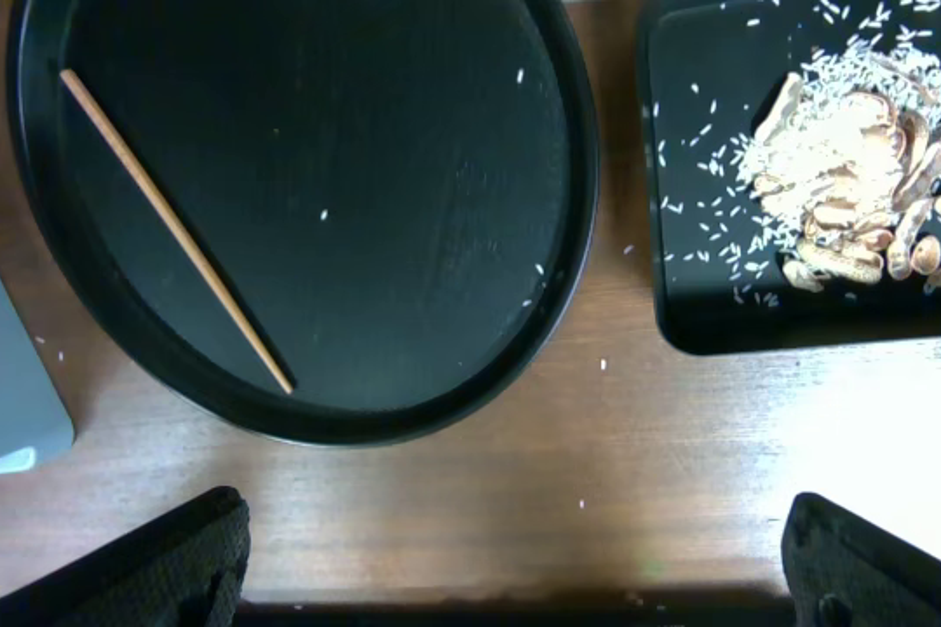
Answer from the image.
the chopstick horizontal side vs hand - Left
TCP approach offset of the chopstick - 30.4 cm
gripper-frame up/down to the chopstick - 5.0 cm up
